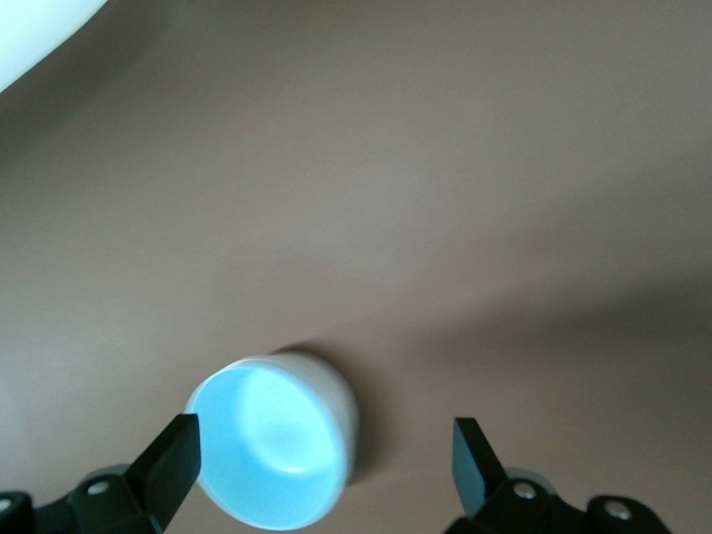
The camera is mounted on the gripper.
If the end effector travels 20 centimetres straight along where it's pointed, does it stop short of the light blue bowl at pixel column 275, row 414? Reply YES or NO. NO
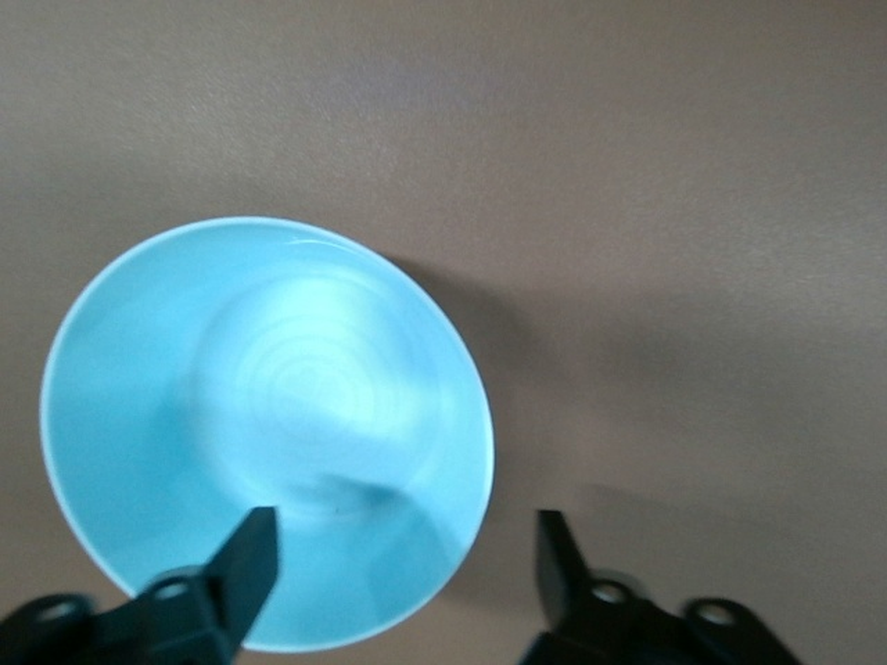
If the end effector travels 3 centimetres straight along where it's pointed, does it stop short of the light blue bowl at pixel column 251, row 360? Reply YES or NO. NO
